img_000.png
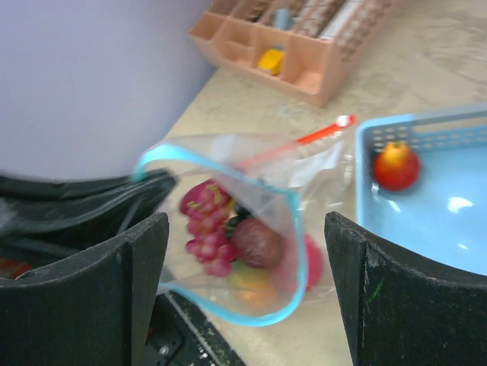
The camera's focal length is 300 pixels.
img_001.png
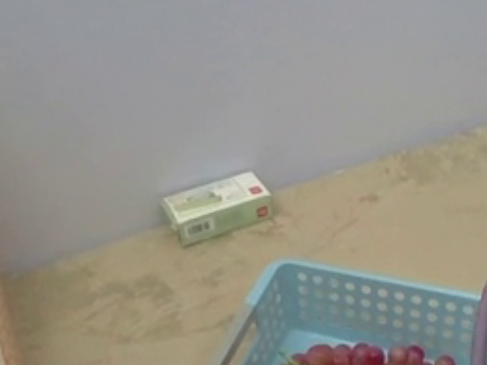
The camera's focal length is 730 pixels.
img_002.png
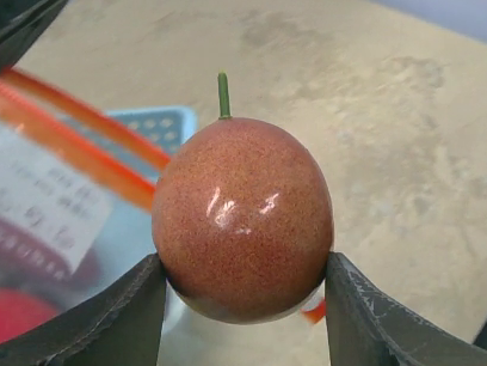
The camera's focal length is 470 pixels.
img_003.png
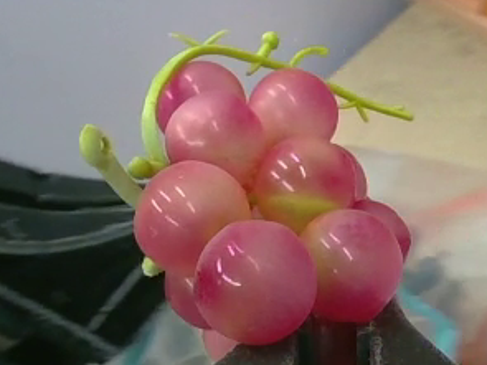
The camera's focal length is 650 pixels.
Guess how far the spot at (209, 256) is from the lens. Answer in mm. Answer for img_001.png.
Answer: about 799 millimeters
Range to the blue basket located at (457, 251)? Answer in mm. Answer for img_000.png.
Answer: about 354 millimeters
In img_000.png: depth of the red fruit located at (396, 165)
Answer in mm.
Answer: about 364 millimeters
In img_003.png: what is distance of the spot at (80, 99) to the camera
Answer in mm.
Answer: about 677 millimeters
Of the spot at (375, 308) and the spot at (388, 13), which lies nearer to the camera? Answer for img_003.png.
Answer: the spot at (375, 308)
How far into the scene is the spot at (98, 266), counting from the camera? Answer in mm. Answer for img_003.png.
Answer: about 242 millimeters
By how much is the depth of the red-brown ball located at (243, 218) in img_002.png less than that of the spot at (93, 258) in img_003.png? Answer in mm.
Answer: 116 millimeters
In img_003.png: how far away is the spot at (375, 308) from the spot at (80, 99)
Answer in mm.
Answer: about 608 millimeters
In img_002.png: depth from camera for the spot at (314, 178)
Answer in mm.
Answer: about 136 millimeters
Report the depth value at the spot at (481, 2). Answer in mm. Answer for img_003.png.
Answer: about 567 millimeters
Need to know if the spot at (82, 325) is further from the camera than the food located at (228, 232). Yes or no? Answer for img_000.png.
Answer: no
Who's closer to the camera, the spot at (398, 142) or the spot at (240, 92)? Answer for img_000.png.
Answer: the spot at (398, 142)
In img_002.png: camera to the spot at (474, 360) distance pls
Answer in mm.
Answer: about 64 millimeters
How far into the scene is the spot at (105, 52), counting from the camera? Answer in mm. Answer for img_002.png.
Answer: about 625 millimeters
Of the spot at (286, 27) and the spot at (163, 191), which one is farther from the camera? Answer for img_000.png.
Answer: the spot at (286, 27)
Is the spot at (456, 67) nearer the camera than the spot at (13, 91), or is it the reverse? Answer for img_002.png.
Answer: the spot at (13, 91)
